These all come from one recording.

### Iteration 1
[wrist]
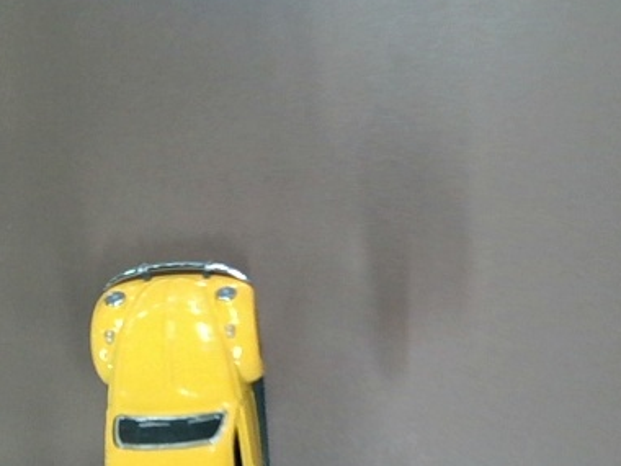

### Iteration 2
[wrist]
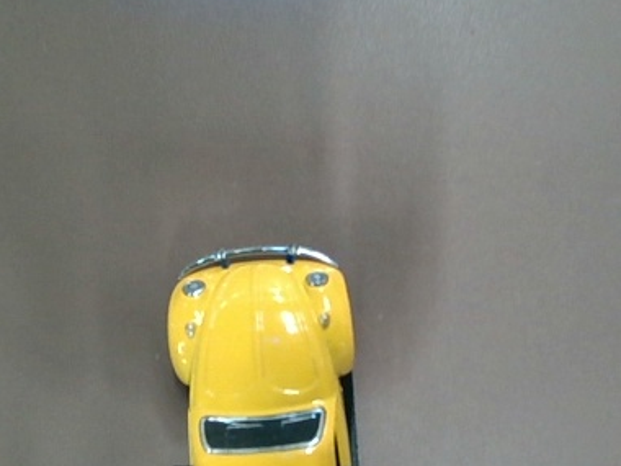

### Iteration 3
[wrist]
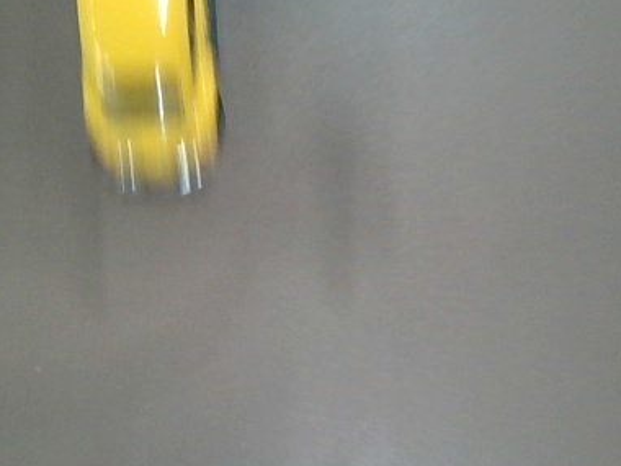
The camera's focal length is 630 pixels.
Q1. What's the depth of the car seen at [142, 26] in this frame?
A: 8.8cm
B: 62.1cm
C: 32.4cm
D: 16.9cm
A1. D

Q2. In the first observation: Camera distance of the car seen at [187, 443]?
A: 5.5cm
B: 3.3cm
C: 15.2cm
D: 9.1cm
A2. C

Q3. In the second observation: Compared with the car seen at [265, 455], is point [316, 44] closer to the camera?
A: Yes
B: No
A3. B

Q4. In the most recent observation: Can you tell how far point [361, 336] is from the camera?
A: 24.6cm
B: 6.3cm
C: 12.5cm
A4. A

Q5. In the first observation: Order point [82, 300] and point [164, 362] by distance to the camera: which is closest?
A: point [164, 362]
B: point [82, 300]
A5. A

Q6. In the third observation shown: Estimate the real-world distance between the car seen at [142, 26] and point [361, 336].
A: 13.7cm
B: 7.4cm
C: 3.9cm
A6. A

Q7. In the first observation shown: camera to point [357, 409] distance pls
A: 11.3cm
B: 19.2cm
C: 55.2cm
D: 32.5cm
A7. B

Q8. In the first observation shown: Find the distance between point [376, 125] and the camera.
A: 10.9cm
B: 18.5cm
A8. B

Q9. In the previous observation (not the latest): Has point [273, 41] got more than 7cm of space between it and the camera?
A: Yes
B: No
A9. A

